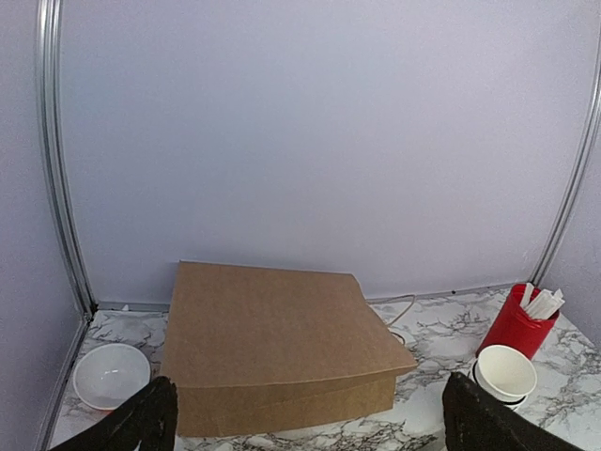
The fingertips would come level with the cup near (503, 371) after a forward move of 0.177 metres.
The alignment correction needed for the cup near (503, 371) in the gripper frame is 0.272 metres to the right and 0.235 metres down.
